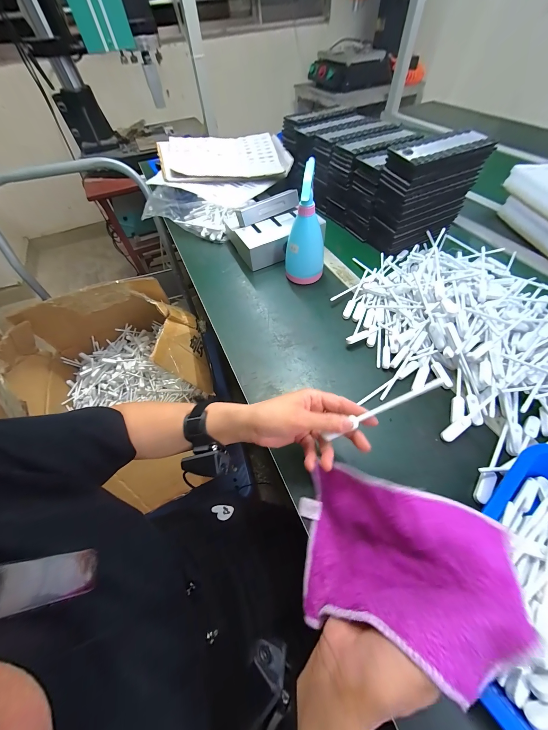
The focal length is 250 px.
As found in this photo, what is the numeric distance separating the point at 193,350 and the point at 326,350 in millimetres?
349

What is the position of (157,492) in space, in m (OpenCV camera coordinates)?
(-0.297, 0.324, 0.635)

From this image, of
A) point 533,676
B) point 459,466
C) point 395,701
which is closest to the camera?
point 395,701

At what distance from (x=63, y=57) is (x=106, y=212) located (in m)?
0.466

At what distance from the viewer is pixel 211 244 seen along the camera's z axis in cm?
66.4

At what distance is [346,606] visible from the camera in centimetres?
20.9

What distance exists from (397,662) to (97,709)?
0.633ft

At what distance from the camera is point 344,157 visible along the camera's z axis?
0.580 m

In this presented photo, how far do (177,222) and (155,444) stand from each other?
606mm

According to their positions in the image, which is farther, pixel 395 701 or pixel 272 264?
pixel 272 264

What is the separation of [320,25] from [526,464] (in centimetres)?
266.9

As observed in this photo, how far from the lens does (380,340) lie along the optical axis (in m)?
0.451

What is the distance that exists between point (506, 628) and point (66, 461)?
0.373 meters

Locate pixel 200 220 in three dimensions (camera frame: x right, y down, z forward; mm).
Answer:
(-197, -388, 669)

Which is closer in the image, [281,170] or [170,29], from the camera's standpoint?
[281,170]

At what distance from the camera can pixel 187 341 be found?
623 millimetres

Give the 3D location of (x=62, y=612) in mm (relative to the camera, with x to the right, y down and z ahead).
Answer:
(-146, 171, 173)

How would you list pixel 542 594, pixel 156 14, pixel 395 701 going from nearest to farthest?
pixel 395 701 → pixel 542 594 → pixel 156 14

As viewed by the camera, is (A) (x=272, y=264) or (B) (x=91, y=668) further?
(A) (x=272, y=264)

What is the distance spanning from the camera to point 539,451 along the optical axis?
0.300 m

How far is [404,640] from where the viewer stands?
0.172 metres

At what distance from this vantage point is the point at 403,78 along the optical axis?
1158mm

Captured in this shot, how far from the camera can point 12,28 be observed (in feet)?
3.577
